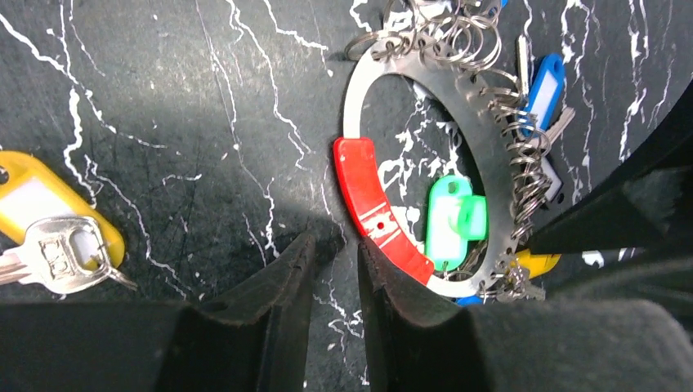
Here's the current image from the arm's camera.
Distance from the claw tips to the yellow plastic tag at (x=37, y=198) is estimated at 10 cm.
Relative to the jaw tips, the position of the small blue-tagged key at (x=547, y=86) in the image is higher.
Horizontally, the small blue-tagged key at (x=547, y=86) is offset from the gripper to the right.
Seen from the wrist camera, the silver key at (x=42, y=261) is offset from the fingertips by 9 cm left.
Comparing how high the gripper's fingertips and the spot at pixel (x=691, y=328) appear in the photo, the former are higher.
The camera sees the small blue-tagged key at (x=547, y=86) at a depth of 19 cm.
